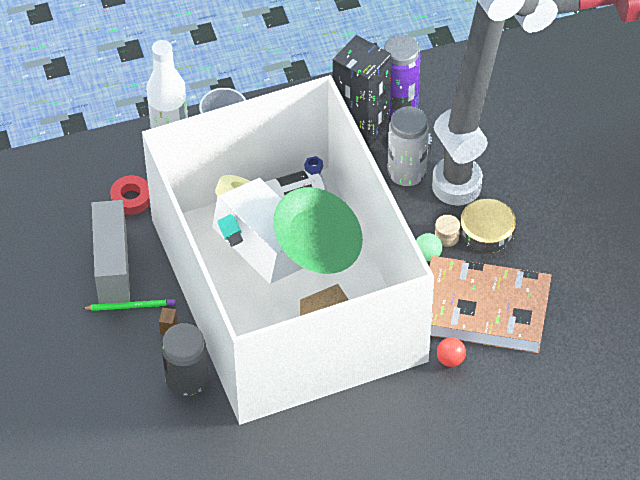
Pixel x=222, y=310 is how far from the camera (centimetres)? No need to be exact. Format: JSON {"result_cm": 300}
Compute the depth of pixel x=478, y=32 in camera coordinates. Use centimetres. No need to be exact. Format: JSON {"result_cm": 310}
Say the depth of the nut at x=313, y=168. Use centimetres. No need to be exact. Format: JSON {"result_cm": 332}
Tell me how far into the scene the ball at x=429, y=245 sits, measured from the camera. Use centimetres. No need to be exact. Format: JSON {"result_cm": 329}
